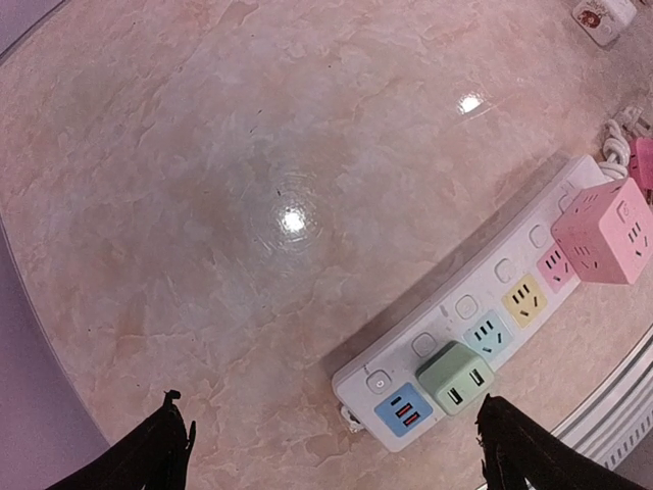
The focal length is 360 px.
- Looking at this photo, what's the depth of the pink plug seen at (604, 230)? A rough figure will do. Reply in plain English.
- Along the camera's viewing axis, the pink plug seen at (604, 230) is 194 mm out.
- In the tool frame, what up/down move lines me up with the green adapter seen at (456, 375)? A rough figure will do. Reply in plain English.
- The TCP, moving up or down in the gripper frame to center on the green adapter seen at (456, 375), needs to go 72 mm down.
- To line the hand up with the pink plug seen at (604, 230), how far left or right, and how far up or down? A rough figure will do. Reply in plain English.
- The lateral and vertical move bringing the gripper in line with the pink plug seen at (604, 230) is 186 mm right and 11 mm up.
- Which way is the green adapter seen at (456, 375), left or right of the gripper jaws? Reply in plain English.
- In this image, the green adapter seen at (456, 375) sits on the gripper's right.
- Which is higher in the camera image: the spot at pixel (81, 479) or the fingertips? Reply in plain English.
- In the camera image, the fingertips appear higher than the spot at pixel (81, 479).
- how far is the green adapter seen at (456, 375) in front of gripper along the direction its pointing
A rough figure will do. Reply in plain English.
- In the pointing direction, the distance still to close between the jaws and the green adapter seen at (456, 375) is 83 mm.
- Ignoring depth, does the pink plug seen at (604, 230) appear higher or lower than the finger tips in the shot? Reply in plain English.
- The pink plug seen at (604, 230) is higher in the shot.
